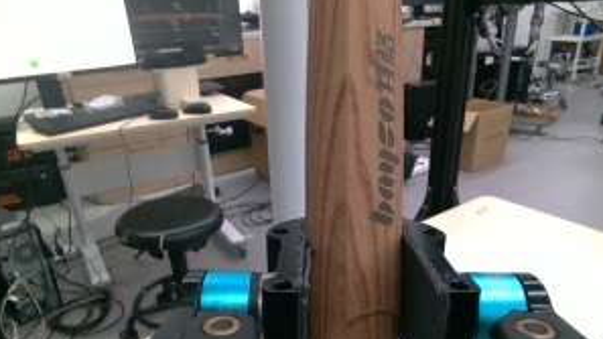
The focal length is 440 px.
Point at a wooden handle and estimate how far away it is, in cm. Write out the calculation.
Position in the image: (354, 130)
Opposite edges: (307, 186), (400, 186)
Size in pixels = 400 − 307 = 93 px
Actual size ≈ 2.0 cm
Depth = focal length × actual size / size in pixels = 440 × 2.0 / 93 = 9.5 cm
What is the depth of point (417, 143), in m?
3.497
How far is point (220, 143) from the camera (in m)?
2.877
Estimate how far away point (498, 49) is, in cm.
402.4
